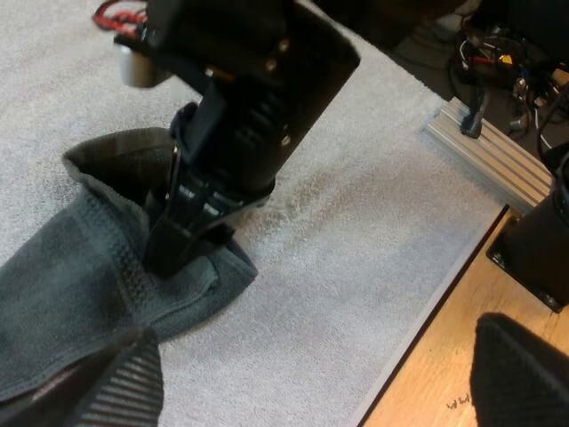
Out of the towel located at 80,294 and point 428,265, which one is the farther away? point 428,265
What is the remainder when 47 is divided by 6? The remainder is 5.
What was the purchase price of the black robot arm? The photo cannot show that.
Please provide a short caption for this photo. Black robot arm handling a dark cloth
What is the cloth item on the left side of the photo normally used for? It is normally used for drying or wiping things.
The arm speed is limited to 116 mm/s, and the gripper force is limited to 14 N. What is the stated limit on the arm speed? The arm speed is limited to 116 mm/s.
